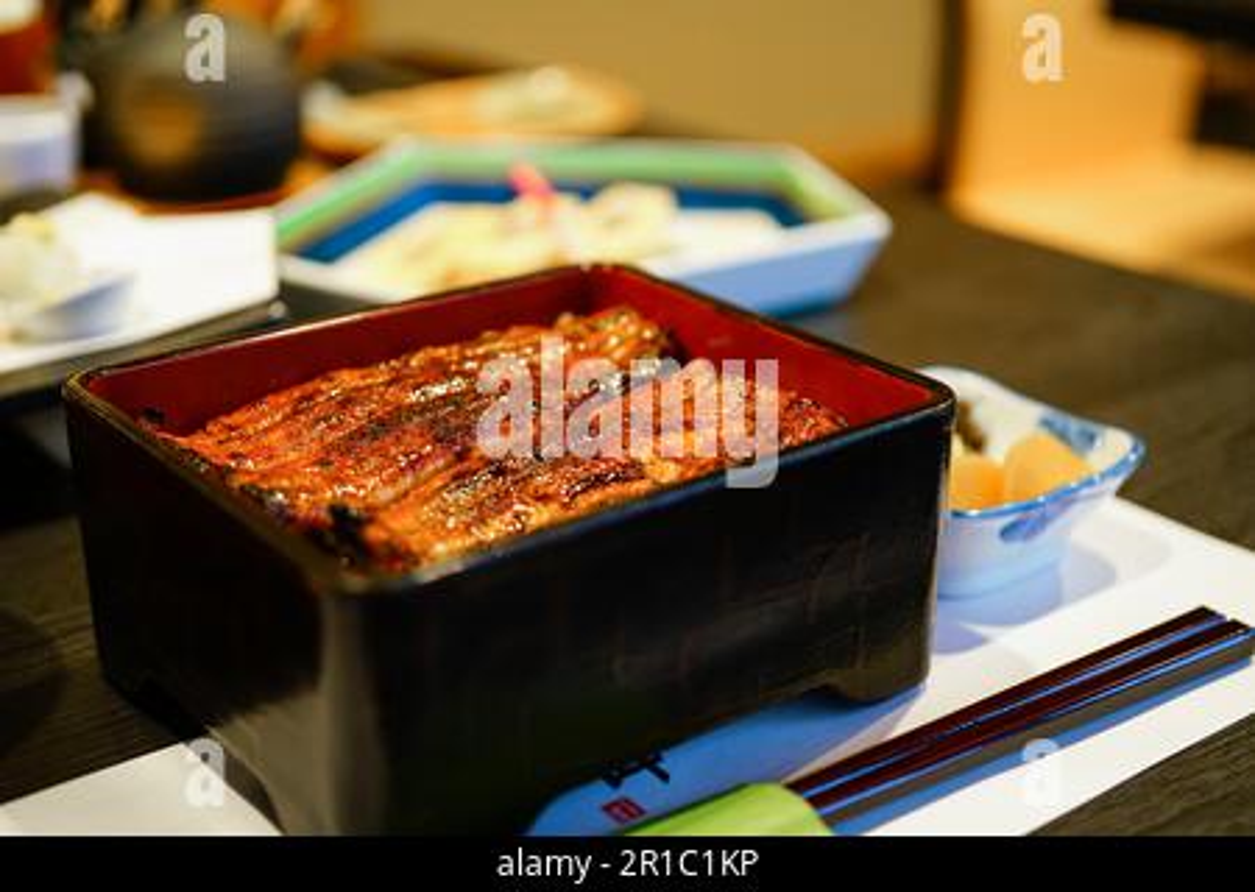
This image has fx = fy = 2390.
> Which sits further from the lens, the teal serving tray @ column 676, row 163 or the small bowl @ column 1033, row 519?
The teal serving tray
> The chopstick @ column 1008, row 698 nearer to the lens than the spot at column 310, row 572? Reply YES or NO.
NO
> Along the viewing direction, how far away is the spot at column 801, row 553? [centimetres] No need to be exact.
52 centimetres
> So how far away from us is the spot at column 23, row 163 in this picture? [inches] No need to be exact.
34 inches
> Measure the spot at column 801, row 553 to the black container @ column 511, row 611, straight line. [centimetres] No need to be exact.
7 centimetres
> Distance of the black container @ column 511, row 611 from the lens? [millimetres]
485 millimetres
